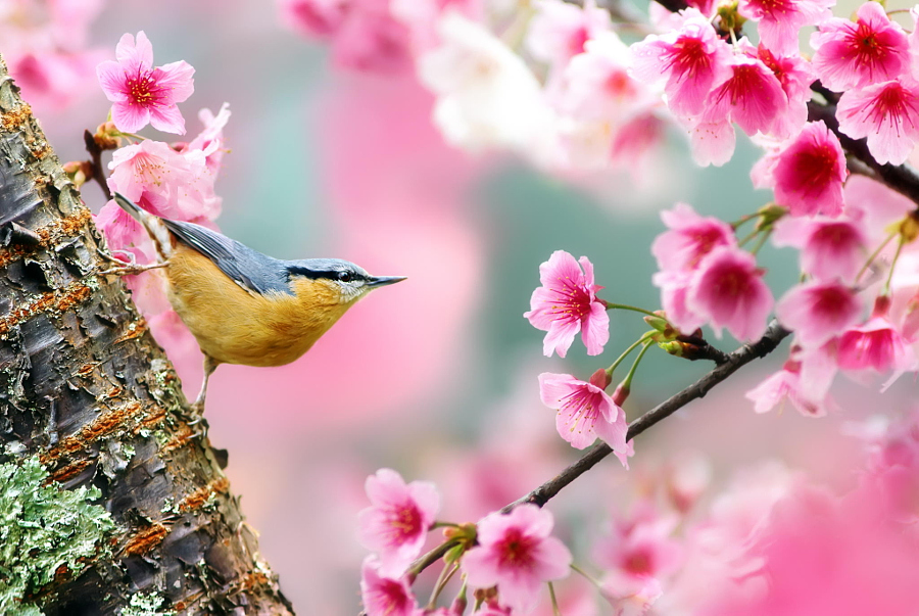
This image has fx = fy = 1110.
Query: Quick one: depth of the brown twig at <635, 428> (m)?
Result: Somewhere near 0.400 metres.
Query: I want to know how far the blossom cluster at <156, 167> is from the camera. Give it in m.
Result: 0.443 metres from the camera.
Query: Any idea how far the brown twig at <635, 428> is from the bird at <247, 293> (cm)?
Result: Approximately 18.2 centimetres.
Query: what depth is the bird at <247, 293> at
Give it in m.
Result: It's 0.481 metres away.
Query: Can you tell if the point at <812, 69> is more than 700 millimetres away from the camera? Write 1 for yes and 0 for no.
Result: 0
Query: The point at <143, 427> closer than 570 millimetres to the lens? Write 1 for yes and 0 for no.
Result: 1
